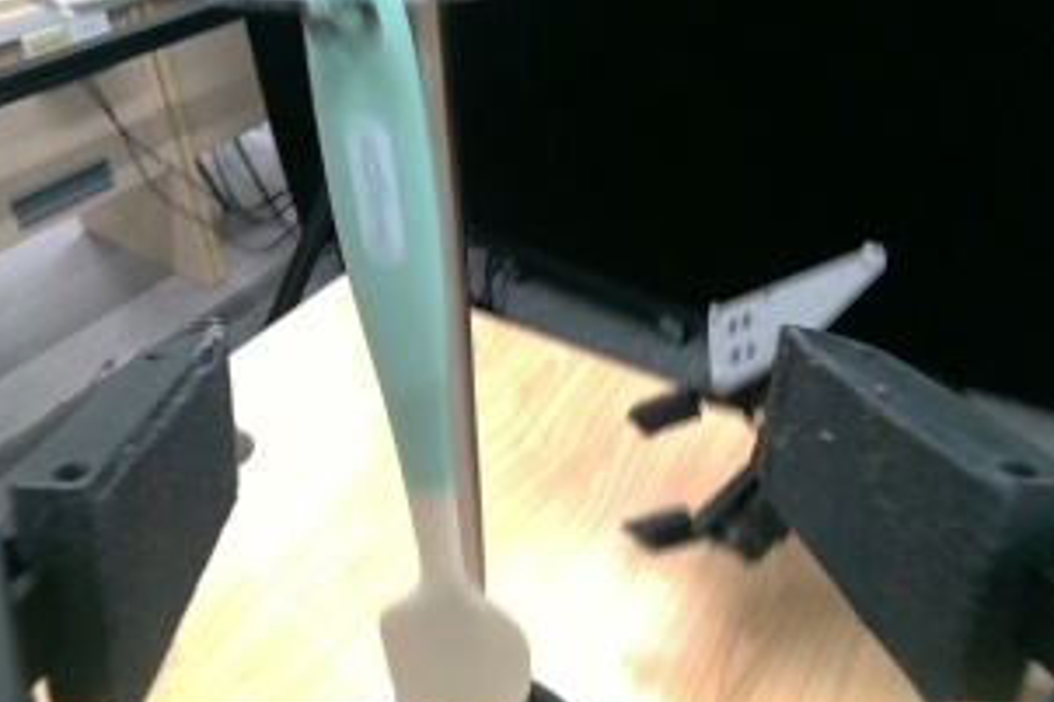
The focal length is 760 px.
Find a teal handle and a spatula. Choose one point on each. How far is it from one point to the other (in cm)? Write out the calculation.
Teal handle: pixel (357, 36), depth ≈ 10.7 cm
Spatula: pixel (451, 637), depth ≈ 18.6 cm
Difference in the image plane ≈ 11.9 cm
Depth difference = 18.6 - 10.7 = 7.9 cm
Straight-line distance = sqrt(difference in the image plane^2 + depth difference^2) = sqrt(11.9^2 + 7.9^2) = 14.3 cm
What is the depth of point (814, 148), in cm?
121.6
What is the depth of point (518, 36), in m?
1.43
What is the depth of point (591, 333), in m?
1.70
